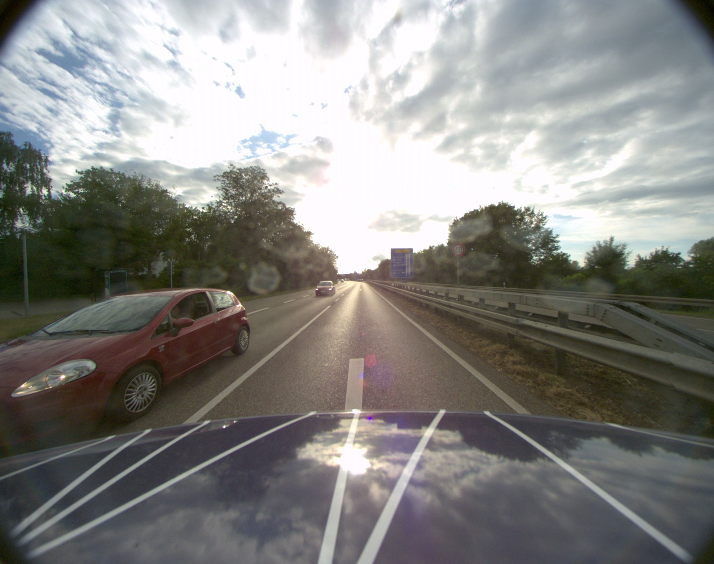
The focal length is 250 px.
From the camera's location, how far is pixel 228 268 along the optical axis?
26.2 m

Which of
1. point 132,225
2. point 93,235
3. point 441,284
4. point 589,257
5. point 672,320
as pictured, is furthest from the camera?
point 441,284

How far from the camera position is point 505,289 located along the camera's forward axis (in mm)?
26620

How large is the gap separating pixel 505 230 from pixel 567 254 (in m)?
49.3

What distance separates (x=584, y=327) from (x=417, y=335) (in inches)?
162

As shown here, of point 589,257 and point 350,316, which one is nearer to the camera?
point 350,316

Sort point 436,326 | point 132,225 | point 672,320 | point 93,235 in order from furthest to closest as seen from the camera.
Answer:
point 132,225 → point 93,235 → point 672,320 → point 436,326

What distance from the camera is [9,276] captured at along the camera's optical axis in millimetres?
20881

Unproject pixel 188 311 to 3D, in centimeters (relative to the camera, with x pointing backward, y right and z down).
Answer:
(-432, -293, 46)

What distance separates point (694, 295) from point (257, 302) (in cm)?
3645

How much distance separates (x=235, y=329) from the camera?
5.06 meters

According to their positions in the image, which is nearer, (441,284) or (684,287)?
(684,287)

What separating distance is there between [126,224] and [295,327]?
99.3 ft

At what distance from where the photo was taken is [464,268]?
4141 centimetres

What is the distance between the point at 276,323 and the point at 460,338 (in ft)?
22.1

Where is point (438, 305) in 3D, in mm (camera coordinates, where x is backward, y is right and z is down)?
(-8648, 2761, 714)

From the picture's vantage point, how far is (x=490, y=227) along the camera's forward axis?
3061 centimetres

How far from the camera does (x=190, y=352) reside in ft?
12.2

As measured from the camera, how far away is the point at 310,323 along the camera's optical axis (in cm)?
947

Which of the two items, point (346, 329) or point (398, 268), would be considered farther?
point (398, 268)

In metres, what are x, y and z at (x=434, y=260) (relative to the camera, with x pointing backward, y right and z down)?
(-58.42, 17.77, -5.67)

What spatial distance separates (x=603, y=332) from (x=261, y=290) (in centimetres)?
3268

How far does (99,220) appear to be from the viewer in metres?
26.5
